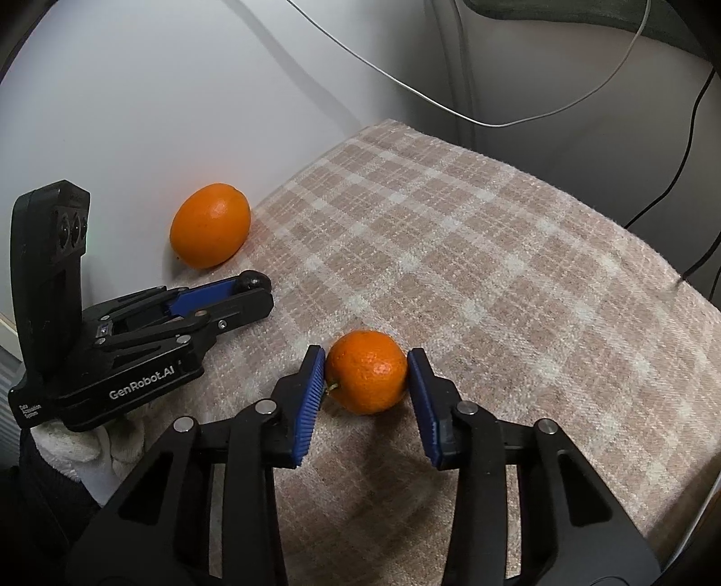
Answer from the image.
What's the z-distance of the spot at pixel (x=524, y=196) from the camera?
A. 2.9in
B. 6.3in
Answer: B.
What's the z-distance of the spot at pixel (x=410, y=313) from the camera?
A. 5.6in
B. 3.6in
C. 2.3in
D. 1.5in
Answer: A.
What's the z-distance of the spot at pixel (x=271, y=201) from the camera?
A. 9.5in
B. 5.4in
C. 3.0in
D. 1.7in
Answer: A.
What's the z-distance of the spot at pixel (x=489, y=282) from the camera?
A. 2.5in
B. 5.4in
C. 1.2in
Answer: B.
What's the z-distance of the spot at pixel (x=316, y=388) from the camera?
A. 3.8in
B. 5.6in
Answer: A.
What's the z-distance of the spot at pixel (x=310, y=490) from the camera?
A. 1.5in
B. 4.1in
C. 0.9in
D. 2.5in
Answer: B.
